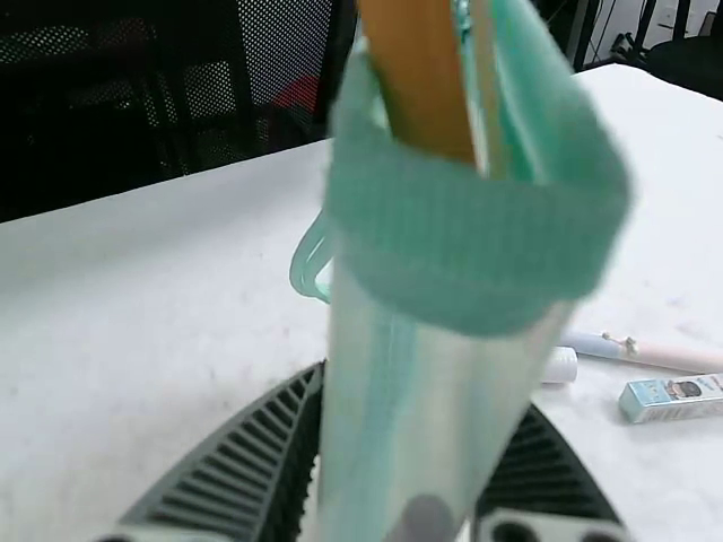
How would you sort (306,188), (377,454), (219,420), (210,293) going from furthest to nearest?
(306,188) → (210,293) → (219,420) → (377,454)

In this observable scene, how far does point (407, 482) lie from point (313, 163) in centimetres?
41.0

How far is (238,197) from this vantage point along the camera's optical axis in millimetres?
429

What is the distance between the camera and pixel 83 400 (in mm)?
281

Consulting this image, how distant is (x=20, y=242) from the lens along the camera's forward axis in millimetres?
389

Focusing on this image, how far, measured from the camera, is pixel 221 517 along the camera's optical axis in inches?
3.17

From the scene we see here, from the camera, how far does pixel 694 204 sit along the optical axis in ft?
1.34

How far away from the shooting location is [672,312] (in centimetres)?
32.1

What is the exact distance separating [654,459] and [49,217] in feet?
1.47

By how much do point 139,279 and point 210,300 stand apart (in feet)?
0.19

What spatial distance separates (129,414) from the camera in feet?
0.90

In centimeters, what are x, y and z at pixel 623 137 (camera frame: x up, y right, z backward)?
(13.5, 25.2, -49.6)

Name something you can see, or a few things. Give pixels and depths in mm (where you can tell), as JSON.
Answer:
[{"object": "orange pen", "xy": [418, 79], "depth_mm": 65}, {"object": "small light-blue box", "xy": [672, 398], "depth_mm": 262}, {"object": "pouch", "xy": [475, 250]}, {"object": "pale pen", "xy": [633, 351], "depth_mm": 296}]

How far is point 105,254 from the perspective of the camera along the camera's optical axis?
0.38 m

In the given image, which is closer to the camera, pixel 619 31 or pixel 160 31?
pixel 160 31

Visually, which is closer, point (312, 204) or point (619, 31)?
point (312, 204)

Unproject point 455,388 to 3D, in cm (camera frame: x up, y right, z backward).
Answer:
(-1.6, 1.4, -7.4)

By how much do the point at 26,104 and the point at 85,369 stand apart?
1.106ft
